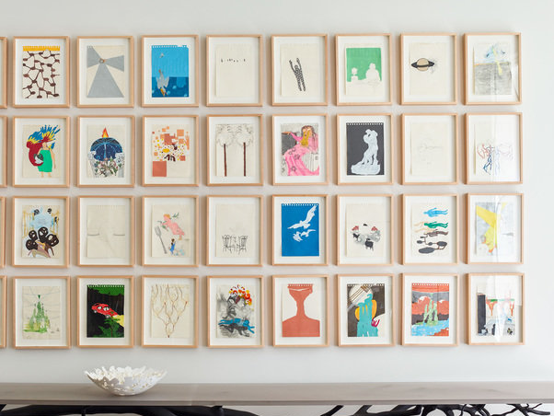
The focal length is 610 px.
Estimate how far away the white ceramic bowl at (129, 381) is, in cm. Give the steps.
Edge pixels: (84, 372), (165, 375)
Actual size ≈ 34.8 cm
Size in pixels = √((165 − 84)² + (375 − 372)²) = 81 px
Depth = focal length × actual size ÷ size in pixels = 610 × 34.8 ÷ 81 = 262.1 cm
